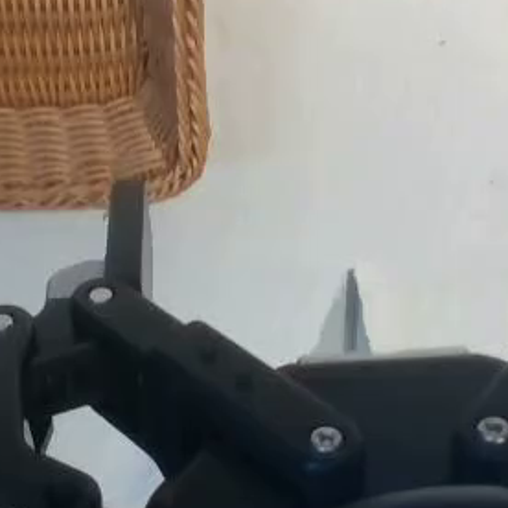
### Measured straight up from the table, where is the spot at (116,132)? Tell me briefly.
Its height is 1.1 inches.

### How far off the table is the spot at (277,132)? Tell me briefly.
It's 0.0 inches up.

